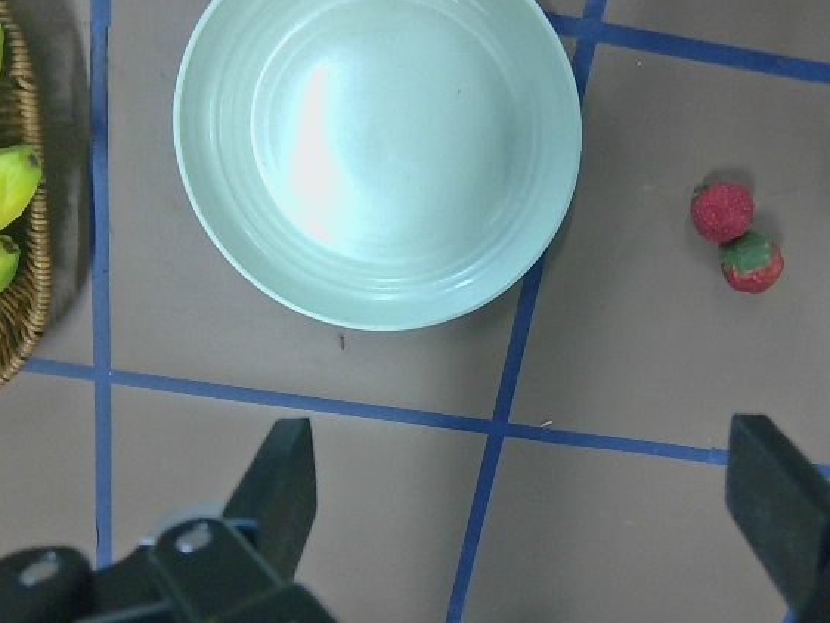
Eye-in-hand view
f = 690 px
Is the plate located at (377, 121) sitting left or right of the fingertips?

Left

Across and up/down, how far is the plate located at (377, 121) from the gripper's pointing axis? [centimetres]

Left by 6.4 centimetres, up by 7.1 centimetres

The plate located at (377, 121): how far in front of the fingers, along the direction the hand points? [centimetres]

21.3 centimetres

